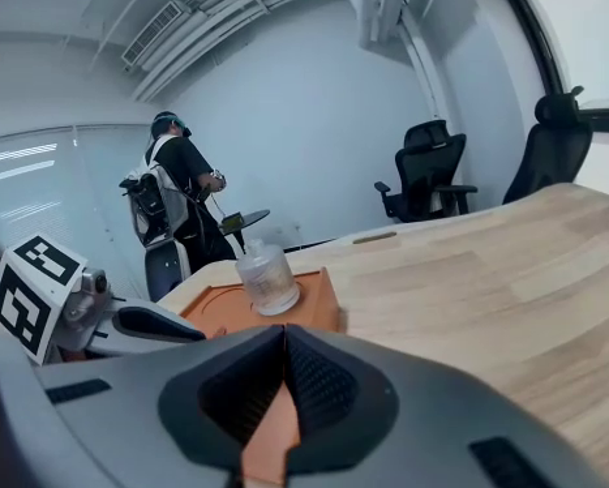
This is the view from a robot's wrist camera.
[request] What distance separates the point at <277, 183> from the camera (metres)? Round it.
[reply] about 2.2 m
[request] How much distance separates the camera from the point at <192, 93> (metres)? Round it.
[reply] about 1.9 m
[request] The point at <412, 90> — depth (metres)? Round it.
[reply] about 1.5 m
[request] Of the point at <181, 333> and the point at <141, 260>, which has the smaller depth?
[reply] the point at <181, 333>
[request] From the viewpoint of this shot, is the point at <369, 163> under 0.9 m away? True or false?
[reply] false
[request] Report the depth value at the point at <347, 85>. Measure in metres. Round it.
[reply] about 1.6 m
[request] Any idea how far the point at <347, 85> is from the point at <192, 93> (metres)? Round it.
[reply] about 1.9 m
